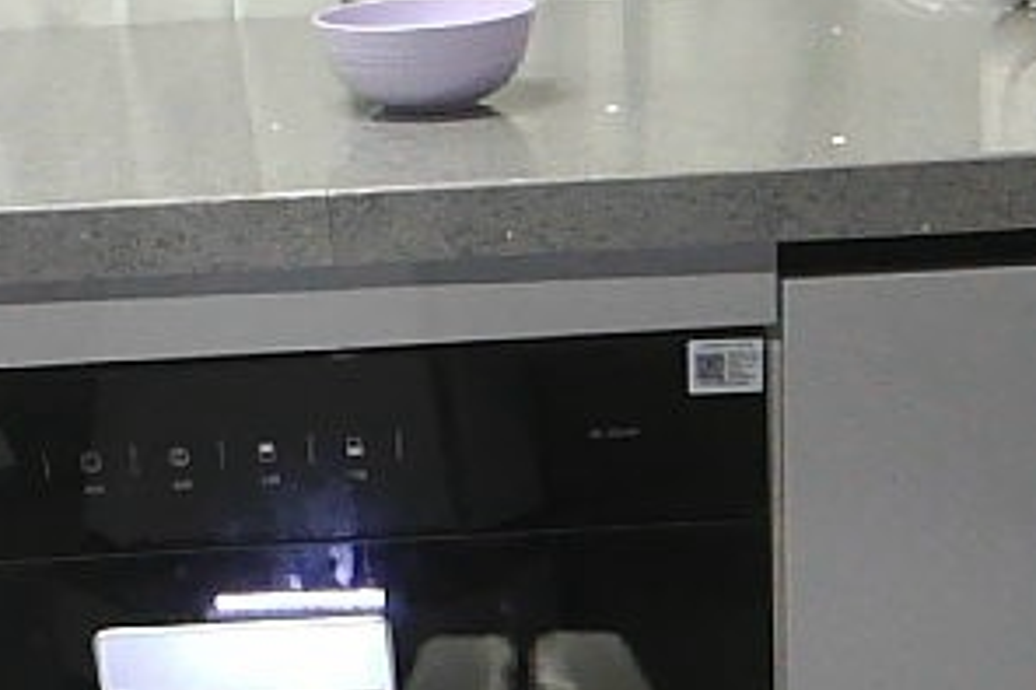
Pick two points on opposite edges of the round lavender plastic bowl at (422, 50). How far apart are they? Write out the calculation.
Physical size ≈ 11.4 cm
Endpoints: (327, 50), (523, 50)
Size in the image = 523 - 327 = 196 px
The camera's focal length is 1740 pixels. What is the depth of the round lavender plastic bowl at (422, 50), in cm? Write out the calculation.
Distance from the camera = focal length * physical size / size in the image = 1740 * 11.4 / 196 = 101.2 cm
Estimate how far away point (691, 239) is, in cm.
86.9
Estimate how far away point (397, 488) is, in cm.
93.6
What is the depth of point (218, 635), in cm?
96.4
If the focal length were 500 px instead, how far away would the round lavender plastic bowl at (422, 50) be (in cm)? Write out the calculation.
Distance from the camera = focal length * physical size / size in the image = 500 * 11.4 / 196 = 29.1 cm
